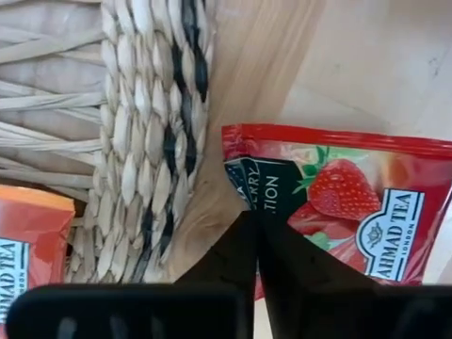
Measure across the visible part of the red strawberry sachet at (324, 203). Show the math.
Physical span ≈ 6.8 cm
Endpoints: (241, 196), (443, 214)
Span in the image = √((443 - 241)² + (214 - 196)²) = 203 px
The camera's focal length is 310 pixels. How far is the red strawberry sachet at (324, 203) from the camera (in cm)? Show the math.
Depth = focal length × physical span / span in the image = 310 × 6.8 / 203 = 10.4 cm
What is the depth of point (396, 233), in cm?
10.0
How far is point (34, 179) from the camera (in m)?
0.088
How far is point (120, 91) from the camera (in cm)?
8.3
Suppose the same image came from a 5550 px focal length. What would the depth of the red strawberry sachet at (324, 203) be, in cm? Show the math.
Depth = focal length × physical span / span in the image = 5550 × 6.8 / 203 = 185.9 cm
